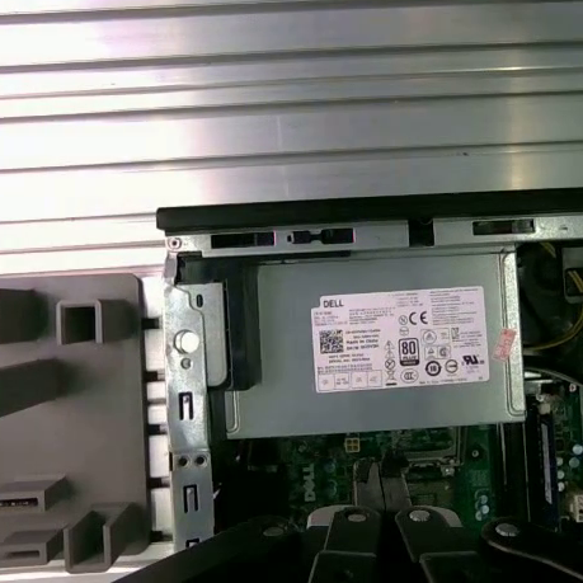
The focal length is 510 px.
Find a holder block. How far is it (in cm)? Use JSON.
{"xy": [6, 394], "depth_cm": 31.6}
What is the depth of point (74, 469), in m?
0.368
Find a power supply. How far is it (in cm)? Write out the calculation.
Position in the image: (381, 356)
Endpoints: (260, 347), (515, 333)
Span in the image = √((515 - 260)² + (347 - 333)²) = 255 px
Actual span ≈ 11.4 cm
Distance from the camera = focal length · actual span / span in the image = 510 · 11.4 / 255 = 22.8 cm
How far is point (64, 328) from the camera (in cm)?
33.5
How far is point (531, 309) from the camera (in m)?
0.377
